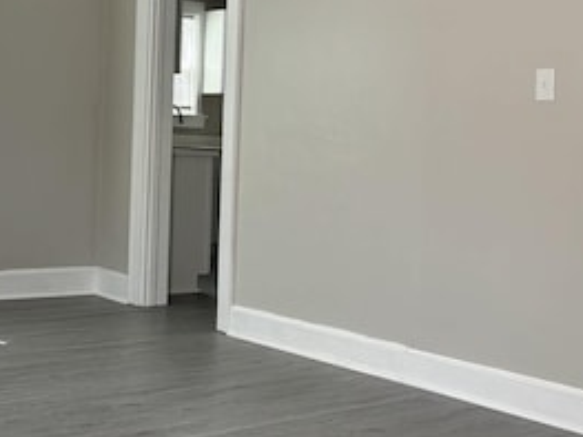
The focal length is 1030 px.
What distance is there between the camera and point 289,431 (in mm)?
3717

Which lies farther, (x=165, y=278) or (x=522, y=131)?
(x=165, y=278)

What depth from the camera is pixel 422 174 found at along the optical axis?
14.6ft

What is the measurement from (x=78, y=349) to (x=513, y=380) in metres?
1.92

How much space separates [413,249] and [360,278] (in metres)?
0.34

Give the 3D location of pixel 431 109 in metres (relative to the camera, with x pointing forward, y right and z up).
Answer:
(4.40, 0.58, 0.46)

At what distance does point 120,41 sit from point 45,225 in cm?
120

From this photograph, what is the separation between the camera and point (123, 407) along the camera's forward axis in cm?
387

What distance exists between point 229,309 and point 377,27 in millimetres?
1656

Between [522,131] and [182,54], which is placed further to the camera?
[182,54]

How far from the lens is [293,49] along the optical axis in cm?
496

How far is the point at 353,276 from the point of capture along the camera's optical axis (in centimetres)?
473

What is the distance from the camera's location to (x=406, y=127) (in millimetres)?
4489

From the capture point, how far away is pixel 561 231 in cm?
398

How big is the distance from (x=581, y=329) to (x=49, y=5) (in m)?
3.59

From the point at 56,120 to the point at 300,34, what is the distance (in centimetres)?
187

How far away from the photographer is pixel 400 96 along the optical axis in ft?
14.8

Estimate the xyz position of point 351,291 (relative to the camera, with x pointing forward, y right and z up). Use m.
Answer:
(4.75, 0.26, -0.32)

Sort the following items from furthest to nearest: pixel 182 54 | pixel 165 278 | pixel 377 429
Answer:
pixel 182 54 > pixel 165 278 > pixel 377 429

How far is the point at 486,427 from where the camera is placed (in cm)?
393

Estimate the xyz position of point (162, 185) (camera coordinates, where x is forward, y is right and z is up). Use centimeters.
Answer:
(599, -75, 19)

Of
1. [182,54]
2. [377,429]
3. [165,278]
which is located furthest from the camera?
[182,54]
